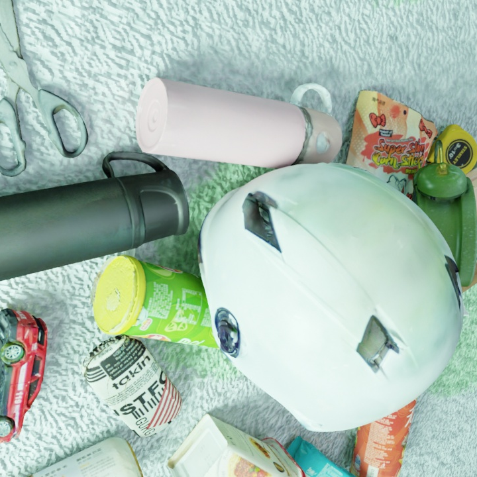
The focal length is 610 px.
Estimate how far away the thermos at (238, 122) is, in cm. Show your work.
Edges: (136, 112), (340, 149)
True size parallel to the image plane: about 19.4 cm
Size in pixels = sqrt((340 - 136)^2 + (149 - 112)^2) = 207 px
Depth = focal length * true size / size in pixels = 610 * 19.4 / 207 = 57.2 cm
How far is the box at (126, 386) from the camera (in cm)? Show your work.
Edges: (100, 343), (165, 428)
True size parallel to the image plane: about 10.7 cm
Size in pixels = sqrt((165 - 100)^2 + (428 - 343)^2) = 107 px
Depth = focal length * true size / size in pixels = 610 * 10.7 / 107 = 61.0 cm
